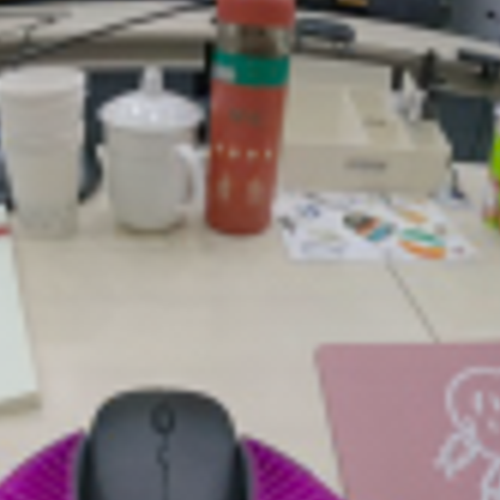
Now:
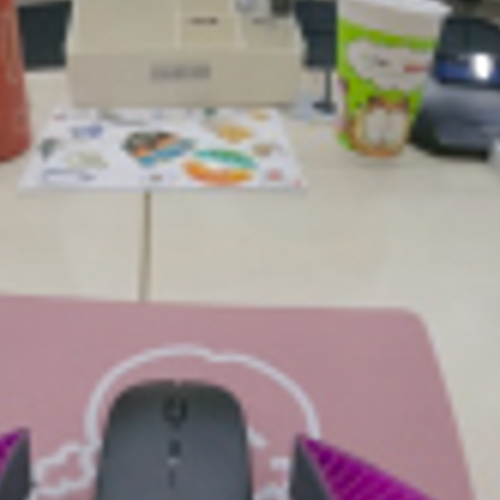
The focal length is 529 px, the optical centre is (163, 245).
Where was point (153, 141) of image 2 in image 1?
[365, 222]
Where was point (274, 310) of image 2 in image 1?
out of view
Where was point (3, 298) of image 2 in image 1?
[346, 346]
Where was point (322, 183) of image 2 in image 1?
[489, 256]
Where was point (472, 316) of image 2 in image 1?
out of view
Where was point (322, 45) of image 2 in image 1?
hidden
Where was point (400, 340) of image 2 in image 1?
out of view
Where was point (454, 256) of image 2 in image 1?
out of view
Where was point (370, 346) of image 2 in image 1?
out of view
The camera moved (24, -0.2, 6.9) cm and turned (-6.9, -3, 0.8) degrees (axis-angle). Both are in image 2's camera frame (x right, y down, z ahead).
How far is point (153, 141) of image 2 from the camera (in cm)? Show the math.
In image 1: (365, 222)
Lens distortion: too large to triangulate
Estimated depth ≈ 42.8 cm
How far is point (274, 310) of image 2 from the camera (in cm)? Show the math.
In image 1: out of view, so can't triangulate
Estimated depth ≈ 27.6 cm
